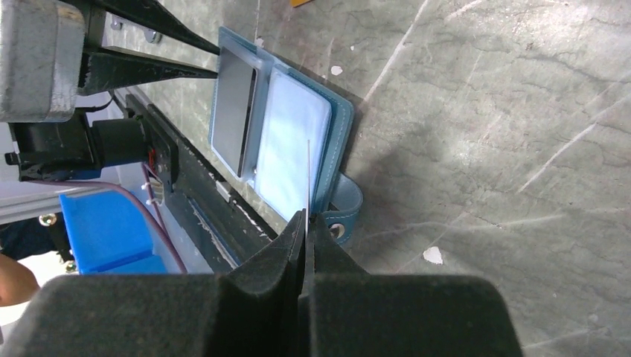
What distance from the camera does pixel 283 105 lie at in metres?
0.202

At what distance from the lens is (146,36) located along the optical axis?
0.378 m

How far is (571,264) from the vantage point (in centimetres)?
10.9

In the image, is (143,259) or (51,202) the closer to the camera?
(143,259)

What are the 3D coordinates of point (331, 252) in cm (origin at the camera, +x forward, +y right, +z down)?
(9.3, 0.3, 2.2)

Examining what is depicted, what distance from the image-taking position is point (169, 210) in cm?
46.2

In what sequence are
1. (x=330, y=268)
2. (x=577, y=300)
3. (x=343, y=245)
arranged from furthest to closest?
1. (x=343, y=245)
2. (x=577, y=300)
3. (x=330, y=268)

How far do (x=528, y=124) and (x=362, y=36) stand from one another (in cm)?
8.6

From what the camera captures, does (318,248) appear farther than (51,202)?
No

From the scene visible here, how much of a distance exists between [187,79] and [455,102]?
28.7 centimetres

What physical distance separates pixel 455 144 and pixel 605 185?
49mm

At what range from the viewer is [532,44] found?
10.6 centimetres

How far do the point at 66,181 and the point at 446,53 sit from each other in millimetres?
442

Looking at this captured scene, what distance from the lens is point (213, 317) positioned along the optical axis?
3.2 centimetres

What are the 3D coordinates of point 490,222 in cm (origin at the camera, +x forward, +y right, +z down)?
(12.7, 6.7, 1.8)

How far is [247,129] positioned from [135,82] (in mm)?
74

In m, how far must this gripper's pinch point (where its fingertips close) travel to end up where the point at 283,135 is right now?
0.076

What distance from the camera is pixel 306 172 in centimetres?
19.4

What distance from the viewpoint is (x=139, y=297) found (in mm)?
32

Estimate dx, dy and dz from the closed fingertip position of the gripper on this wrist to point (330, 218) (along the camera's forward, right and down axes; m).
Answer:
(0.006, 0.010, 0.001)

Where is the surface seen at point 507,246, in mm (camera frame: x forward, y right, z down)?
(124, 72, 27)

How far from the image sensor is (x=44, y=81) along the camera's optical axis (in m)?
0.104

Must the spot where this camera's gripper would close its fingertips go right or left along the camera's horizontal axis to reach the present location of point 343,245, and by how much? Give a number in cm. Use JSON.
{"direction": "right", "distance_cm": 1.9}

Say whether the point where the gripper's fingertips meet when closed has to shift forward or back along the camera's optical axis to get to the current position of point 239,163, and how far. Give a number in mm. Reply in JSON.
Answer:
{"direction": "forward", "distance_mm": 98}

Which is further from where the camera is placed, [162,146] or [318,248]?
[162,146]

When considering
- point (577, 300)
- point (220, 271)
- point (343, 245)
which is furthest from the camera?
point (220, 271)

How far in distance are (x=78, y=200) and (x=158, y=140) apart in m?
0.279
